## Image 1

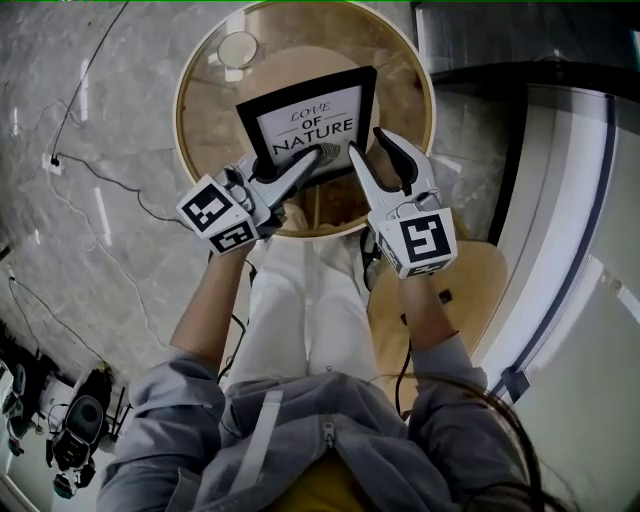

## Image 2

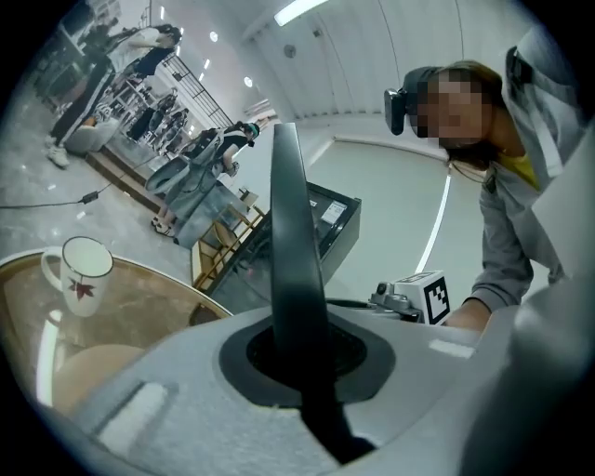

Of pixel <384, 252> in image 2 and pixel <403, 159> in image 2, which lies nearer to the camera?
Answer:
Pixel <384, 252> in image 2.
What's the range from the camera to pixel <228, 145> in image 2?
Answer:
About 109.4cm.
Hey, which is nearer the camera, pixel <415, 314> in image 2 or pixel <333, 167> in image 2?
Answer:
Pixel <415, 314> in image 2.
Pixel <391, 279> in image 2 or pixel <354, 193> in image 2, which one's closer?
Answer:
Pixel <391, 279> in image 2.
